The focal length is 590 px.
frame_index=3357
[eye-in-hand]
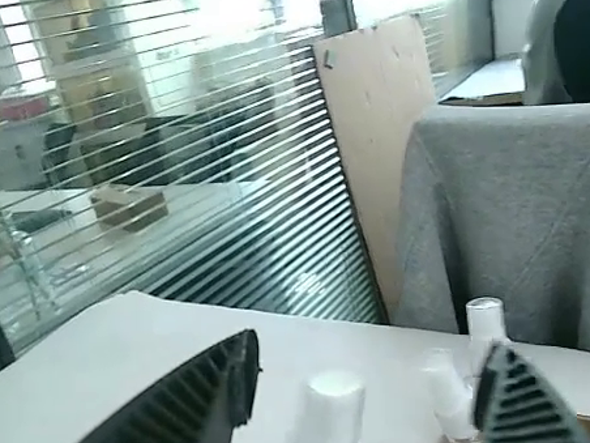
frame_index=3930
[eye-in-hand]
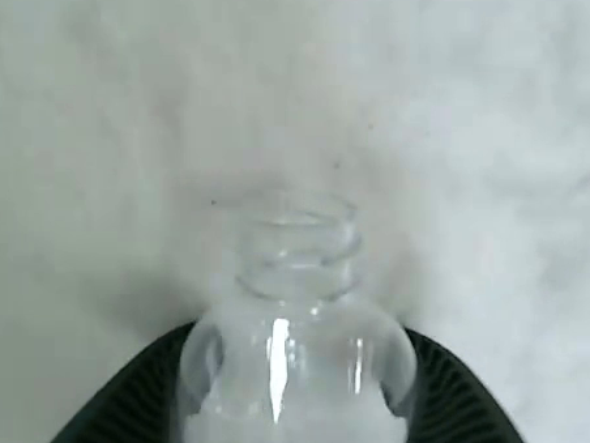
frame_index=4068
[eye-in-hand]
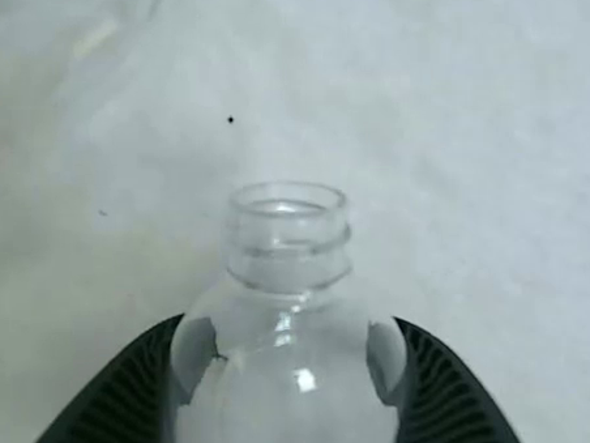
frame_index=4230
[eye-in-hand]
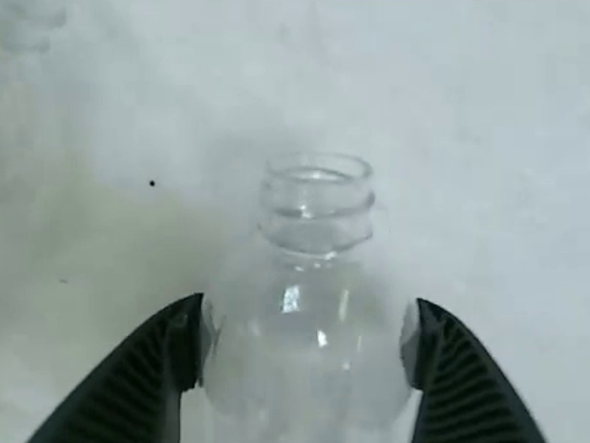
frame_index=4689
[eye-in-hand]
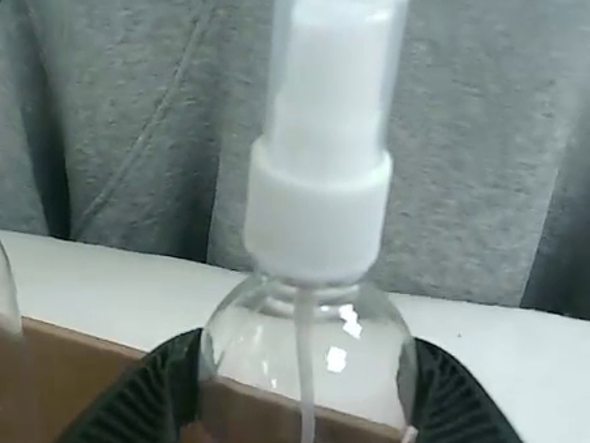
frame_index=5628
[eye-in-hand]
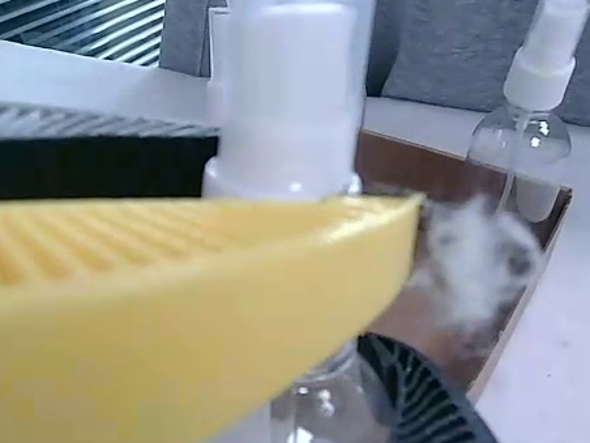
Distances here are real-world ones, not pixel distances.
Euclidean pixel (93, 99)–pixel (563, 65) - 15.7 inches.
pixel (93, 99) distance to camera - 20.3 inches.
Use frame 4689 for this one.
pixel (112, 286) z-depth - 12.8 inches.
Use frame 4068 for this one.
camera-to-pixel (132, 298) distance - 5.0 inches.
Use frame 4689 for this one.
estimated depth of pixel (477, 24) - 10.7 inches.
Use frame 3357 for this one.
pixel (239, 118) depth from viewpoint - 46.1 inches.
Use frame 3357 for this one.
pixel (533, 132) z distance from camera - 18.8 inches.
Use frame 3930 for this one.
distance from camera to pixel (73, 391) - 5.3 inches.
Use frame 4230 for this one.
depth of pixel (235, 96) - 4.5 inches.
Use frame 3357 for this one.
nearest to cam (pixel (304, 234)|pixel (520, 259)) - Pixel (520, 259).
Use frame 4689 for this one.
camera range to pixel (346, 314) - 4.3 inches.
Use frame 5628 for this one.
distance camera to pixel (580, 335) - 11.2 inches.
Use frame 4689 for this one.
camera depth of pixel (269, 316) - 4.3 inches.
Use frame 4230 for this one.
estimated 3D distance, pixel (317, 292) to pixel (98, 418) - 1.9 inches.
